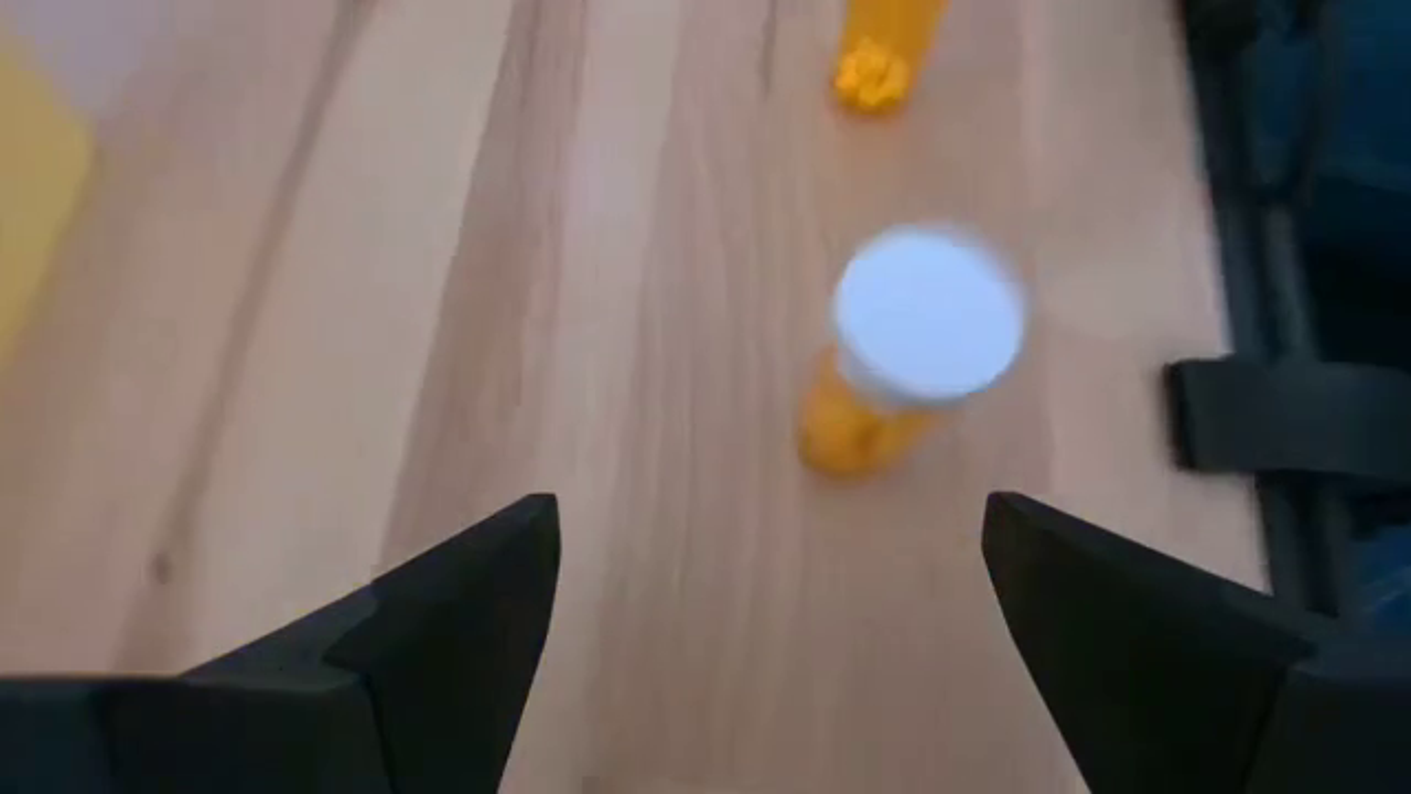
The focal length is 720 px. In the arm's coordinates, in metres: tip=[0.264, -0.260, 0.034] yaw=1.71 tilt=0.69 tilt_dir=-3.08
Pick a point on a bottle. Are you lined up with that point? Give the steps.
Bottle: pixel (929, 298)
Spot straight below the gripper: (747, 563)
Error right in the image: about 0.019 m
Error up in the image: about 0.030 m
Image right, in the arm's axes = (cos(yaw), sin(yaw)) = (cos(1.71), sin(1.71)) = (-0.139, 0.990)
Image up, in the arm's axes = (-sin(yaw), cos(yaw)) = (-0.990, -0.139)
Move = error right * image right + error up * image up = 0.019 * (-0.139, 0.990) + 0.030 * (-0.990, -0.139) = (-0.032, 0.015) m
Target = tip + move = (0.264, -0.260) + (-0.032, 0.015) = (0.232, -0.245) m
Distance to move = sqrt((-0.032)^2 + 0.015^2) = 0.035 m
Lined up (within 0.02 m)? 0.035 >= 0.02, so no
